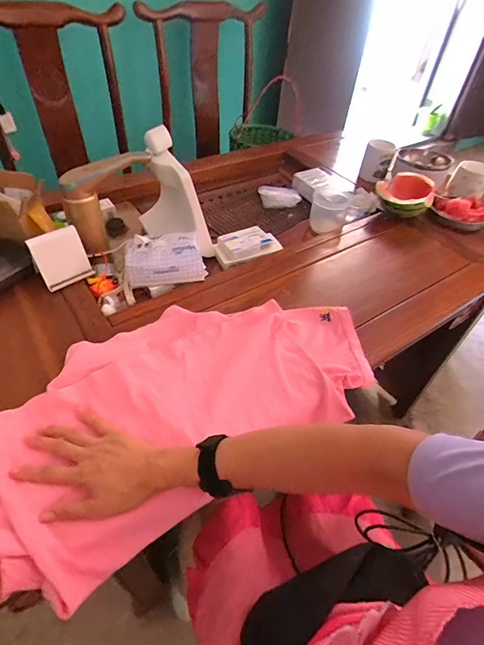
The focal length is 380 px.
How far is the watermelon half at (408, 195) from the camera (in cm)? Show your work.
Edge pixels: (374, 192), (435, 192)
Real size ≈ 15.9 cm
Size in pixels = 435 - 374 = 61 px
Distance from the camera = focal length * real size / size in pixels = 380 * 15.9 / 61 = 99.0 cm
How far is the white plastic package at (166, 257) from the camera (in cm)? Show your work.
Edge pixels: (124, 262), (202, 258)
Real size ≈ 14.7 cm
Size in pixels = sqrt((202 - 124)^2 + (262 - 258)^2) = 78 px
Distance from the camera = focal length * real size / size in pixels = 380 * 14.7 / 78 = 71.6 cm
